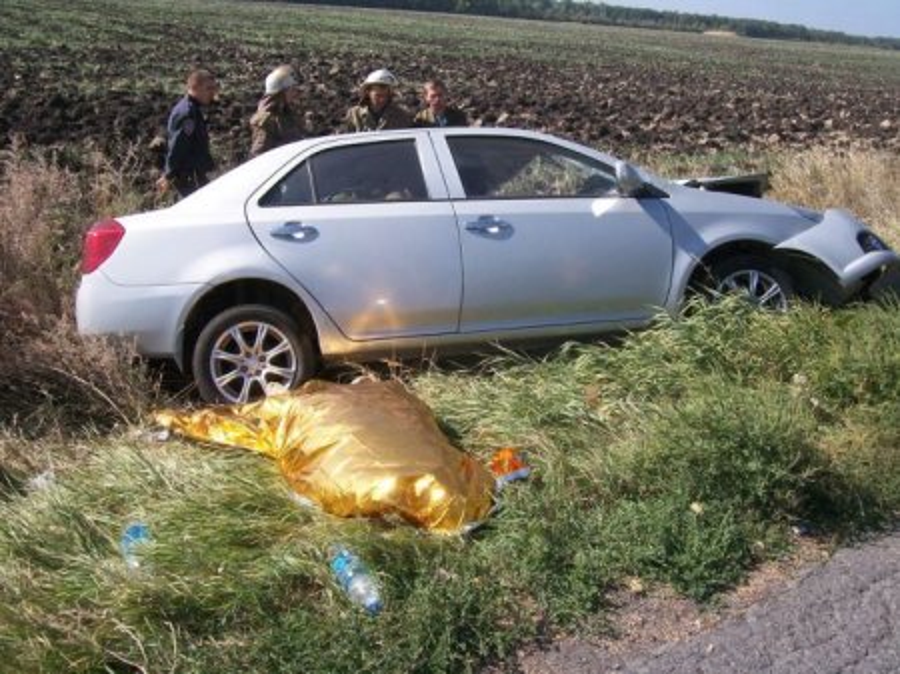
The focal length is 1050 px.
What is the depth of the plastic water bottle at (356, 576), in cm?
360.7
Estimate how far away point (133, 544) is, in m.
3.865
